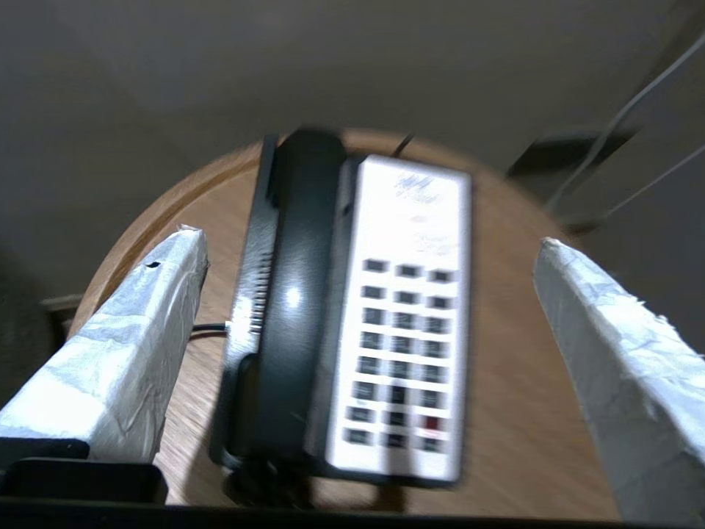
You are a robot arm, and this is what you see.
Q1. Is pixel (359,103) more than 70 cm from where the picture was taken?
a) Yes
b) No
A1. b) No

Q2. How far does the camera sit from pixel (191,209)?
a) 17.7 cm
b) 34.3 cm
A2. b) 34.3 cm

Q3. From where this photo was taken, how far away is pixel (279,477)?
a) 16.8 cm
b) 37.2 cm
c) 25.0 cm
d) 55.2 cm
A3. c) 25.0 cm

Q4. Could you estimate how far pixel (495,238) is from the camera?
a) 53.3 cm
b) 74.8 cm
c) 38.1 cm
d) 27.1 cm
A4. c) 38.1 cm

Q5. Tell me the distance from the viewpoint to pixel (485,112).
a) 102.3 cm
b) 59.7 cm
c) 34.9 cm
d) 20.4 cm
A5. b) 59.7 cm

Q6. If I'm looking through this camera, how far away is pixel (410,182)?
a) 17.7 cm
b) 33.0 cm
c) 9.5 cm
d) 5.1 cm
A6. b) 33.0 cm

Q7. Depth of pixel (156,220) from the viewer?
a) 22.3 cm
b) 33.3 cm
c) 14.9 cm
A7. b) 33.3 cm

